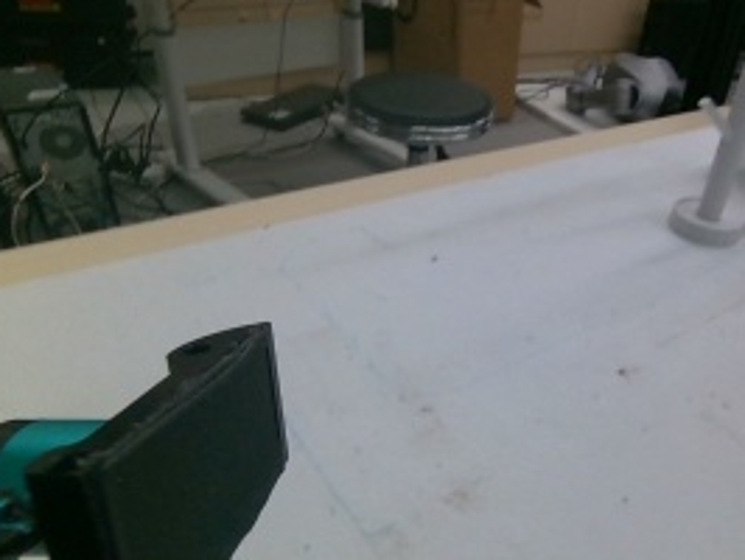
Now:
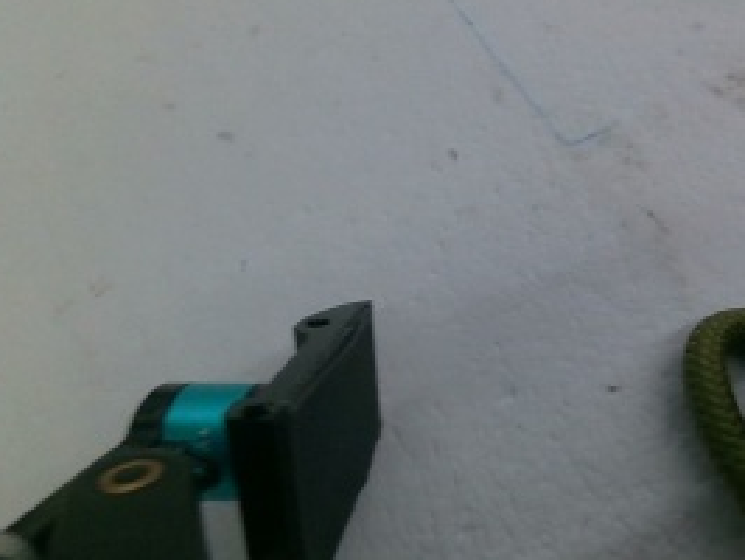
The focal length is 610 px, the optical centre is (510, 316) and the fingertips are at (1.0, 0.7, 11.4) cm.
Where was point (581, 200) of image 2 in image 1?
out of view
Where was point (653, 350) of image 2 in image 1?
out of view
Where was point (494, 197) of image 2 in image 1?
out of view
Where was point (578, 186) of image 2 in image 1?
out of view
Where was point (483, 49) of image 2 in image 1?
[326, 485]
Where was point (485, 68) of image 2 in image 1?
[327, 496]
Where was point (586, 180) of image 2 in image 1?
[377, 556]
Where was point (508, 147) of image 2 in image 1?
[337, 540]
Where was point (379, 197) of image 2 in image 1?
out of view
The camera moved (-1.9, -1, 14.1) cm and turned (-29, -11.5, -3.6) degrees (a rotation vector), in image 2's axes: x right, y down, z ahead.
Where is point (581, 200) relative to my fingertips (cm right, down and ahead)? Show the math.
In image 1: out of view, so can't triangulate
Estimated depth ≈ 12.5 cm
Right of the camera = (x - centre x) × depth / focal length = (581 - 510) × 12.5 / 610 = 1.5 cm
Down from the camera = (y - centre y) × depth / focal length = (200 - 316) × 12.5 / 610 = -2.4 cm
From the fingertips = (right, down, depth) - fingertips = (1.5, -2.4, 12.5) - (1.0, 0.7, 11.4) = (0.5, -3.1, 1.1) cm
Between the fingers? no
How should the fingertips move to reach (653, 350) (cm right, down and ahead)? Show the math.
In image 1: out of view, so can't triangulate
Estimated depth ≈ 11.2 cm
Right of the camera = (x - centre x) × depth / focal length = (653 - 510) × 11.2 / 610 = 2.6 cm
Down from the camera = (y - centre y) × depth / focal length = (350 - 316) × 11.2 / 610 = 0.6 cm
From the fingertips = (right, down, depth) - fingertips = (2.6, 0.6, 11.2) - (1.0, 0.7, 11.4) = (1.6, -0.1, -0.2) cm
Between the fingers? yes
